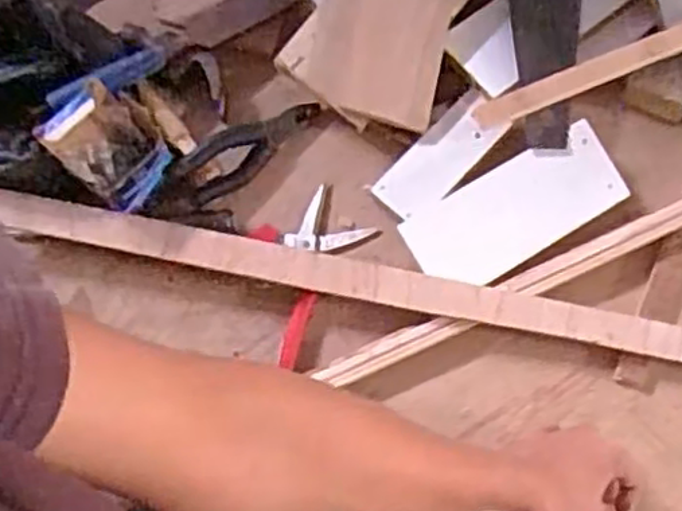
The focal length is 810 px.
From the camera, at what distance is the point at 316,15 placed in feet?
2.479

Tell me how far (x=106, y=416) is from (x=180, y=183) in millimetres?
452

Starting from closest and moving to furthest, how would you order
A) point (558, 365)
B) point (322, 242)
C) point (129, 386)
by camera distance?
point (129, 386) → point (558, 365) → point (322, 242)

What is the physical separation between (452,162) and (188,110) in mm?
243

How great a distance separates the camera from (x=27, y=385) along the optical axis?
295 millimetres

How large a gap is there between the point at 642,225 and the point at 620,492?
241 mm

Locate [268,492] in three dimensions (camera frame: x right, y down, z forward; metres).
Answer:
(-0.033, 0.111, 0.382)

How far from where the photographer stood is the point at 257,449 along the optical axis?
37.7 cm

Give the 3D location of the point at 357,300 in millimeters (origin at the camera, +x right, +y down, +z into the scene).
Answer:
(15, 39, 710)

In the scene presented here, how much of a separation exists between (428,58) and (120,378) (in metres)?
0.509

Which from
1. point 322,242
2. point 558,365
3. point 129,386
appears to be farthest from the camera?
point 322,242

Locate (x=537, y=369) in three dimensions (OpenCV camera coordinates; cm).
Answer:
(16.8, 9.7, 67.3)

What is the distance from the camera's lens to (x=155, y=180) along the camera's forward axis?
743 mm

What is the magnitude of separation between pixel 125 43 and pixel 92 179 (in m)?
0.154

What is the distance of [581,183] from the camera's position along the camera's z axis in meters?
0.701

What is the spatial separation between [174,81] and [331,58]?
0.469ft

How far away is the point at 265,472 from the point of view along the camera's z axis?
380 mm

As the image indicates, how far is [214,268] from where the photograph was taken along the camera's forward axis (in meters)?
0.715

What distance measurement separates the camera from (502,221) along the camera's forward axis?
0.706m

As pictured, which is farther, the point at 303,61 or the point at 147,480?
the point at 303,61

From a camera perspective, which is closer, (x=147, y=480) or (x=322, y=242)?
(x=147, y=480)

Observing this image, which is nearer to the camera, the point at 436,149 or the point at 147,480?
the point at 147,480

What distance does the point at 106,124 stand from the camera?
706mm
